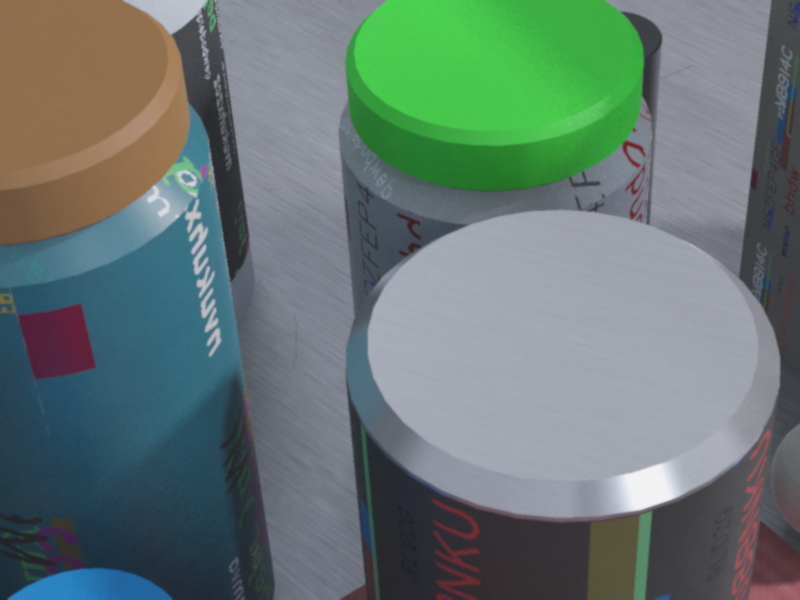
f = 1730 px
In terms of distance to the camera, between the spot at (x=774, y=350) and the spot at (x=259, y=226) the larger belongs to the spot at (x=259, y=226).
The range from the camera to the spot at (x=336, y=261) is 0.478 metres.
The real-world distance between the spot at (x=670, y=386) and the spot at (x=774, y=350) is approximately 0.022 metres.
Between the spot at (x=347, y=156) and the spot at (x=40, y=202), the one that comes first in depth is the spot at (x=40, y=202).
